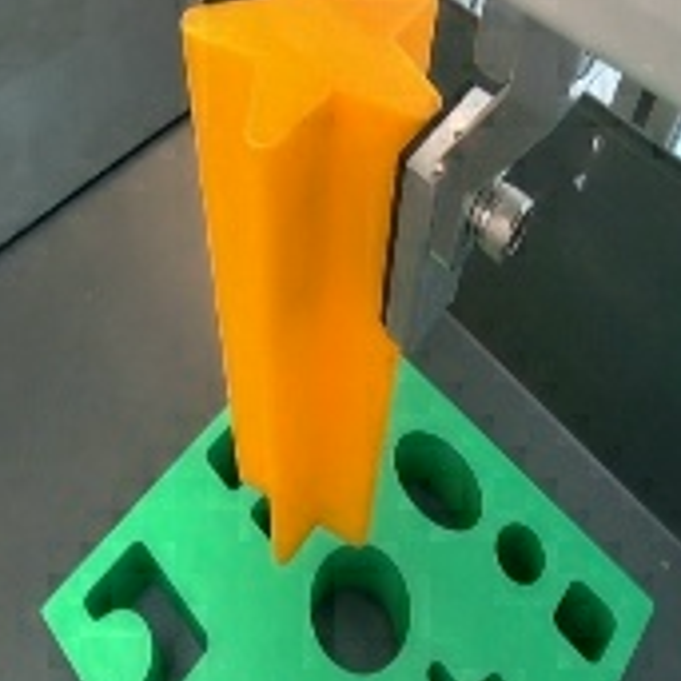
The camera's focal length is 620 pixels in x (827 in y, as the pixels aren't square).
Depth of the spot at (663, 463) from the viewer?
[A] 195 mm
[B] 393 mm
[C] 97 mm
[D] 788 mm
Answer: B
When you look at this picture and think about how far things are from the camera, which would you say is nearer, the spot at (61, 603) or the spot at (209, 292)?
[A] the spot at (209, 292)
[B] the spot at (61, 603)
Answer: B
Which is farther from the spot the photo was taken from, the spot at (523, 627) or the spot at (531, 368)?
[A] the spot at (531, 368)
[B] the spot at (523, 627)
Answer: A
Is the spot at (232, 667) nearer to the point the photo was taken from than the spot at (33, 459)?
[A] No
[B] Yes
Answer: B
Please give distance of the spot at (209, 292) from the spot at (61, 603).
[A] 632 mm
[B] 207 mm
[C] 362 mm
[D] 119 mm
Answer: B
